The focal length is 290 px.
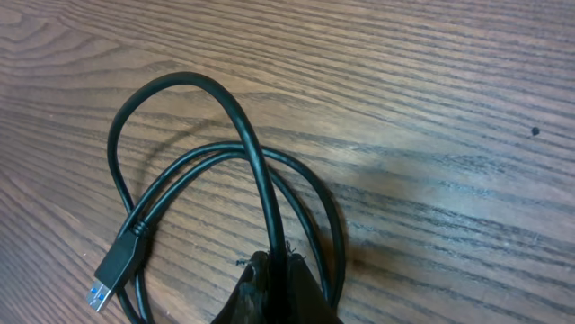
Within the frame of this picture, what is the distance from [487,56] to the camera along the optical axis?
12.8cm

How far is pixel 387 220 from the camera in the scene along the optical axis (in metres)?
0.128

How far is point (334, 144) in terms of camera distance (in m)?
0.143

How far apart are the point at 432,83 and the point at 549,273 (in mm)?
87

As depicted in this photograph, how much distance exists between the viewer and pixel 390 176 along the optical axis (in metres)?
0.132

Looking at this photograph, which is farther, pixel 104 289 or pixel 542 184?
pixel 104 289

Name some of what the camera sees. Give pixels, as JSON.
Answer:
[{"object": "coiled cable", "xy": [184, 79]}]

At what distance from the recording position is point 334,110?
14.6 cm

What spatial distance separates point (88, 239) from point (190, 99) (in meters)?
0.110

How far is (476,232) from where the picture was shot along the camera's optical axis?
11.7cm

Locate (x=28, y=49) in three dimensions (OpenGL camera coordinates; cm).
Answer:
(-21.7, 9.4, -24.4)

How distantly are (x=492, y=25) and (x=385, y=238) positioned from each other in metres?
0.107

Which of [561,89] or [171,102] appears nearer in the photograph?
[561,89]

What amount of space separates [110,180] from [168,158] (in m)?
0.046

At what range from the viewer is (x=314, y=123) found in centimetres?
14.9

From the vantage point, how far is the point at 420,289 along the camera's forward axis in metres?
0.119

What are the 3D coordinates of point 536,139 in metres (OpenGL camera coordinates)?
(0.102, 0.008, -0.116)

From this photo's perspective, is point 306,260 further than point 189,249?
No
